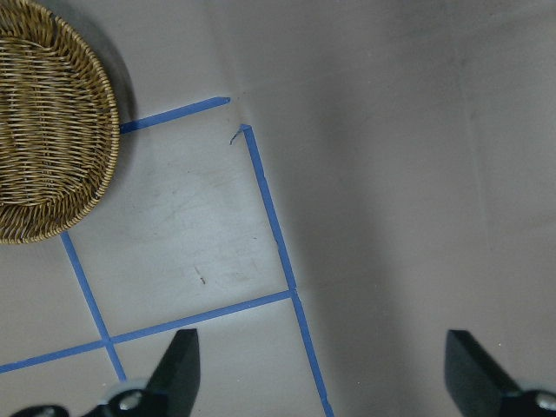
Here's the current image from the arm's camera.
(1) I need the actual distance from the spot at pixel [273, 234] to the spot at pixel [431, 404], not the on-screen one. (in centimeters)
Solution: 30.5
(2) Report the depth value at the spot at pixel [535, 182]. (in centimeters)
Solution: 46.7
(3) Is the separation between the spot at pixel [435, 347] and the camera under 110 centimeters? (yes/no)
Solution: yes
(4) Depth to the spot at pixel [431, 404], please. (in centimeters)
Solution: 52.0
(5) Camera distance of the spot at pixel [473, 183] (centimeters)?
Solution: 46.4
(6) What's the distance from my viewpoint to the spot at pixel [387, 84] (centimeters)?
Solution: 43.4
